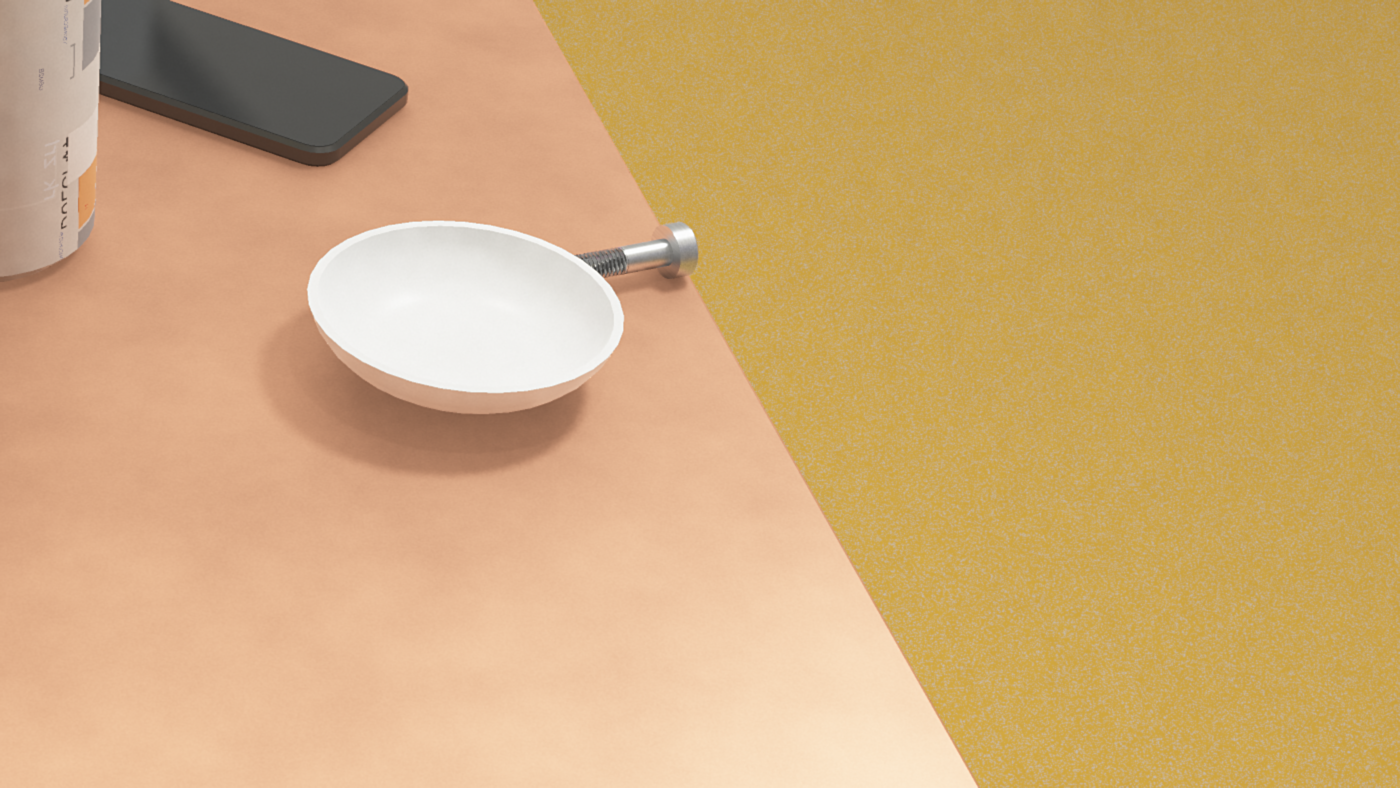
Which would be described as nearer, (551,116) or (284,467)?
(284,467)

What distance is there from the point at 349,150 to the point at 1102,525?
1.390m

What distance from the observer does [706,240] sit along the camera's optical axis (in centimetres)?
248.8

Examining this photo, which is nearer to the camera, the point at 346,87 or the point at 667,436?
the point at 667,436

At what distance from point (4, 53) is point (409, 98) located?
0.222 meters

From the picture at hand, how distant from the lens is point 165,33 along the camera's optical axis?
0.936m

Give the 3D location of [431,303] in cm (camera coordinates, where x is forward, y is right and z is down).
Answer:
(81.5, -8.9, -3.0)

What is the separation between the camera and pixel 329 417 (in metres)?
0.761

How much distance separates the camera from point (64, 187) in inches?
30.92

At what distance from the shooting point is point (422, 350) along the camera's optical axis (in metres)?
0.793

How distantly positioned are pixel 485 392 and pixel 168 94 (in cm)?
22.8

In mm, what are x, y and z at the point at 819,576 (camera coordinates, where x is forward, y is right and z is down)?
(734, 36, 54)

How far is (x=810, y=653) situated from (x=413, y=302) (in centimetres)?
19.6

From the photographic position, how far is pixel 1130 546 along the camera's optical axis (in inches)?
85.19

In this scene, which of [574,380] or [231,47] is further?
[231,47]

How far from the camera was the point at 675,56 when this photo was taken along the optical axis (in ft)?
9.268

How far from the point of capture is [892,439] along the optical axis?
88.32 inches

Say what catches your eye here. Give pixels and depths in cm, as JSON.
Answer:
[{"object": "bowl", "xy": [464, 315], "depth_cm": 81.4}]
